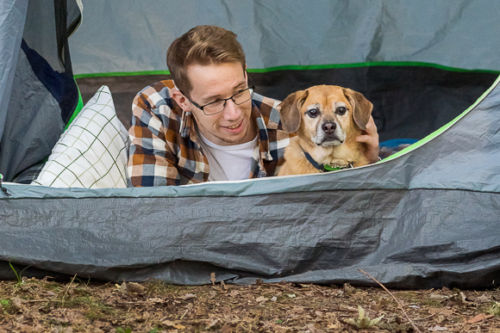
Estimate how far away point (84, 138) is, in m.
8.578
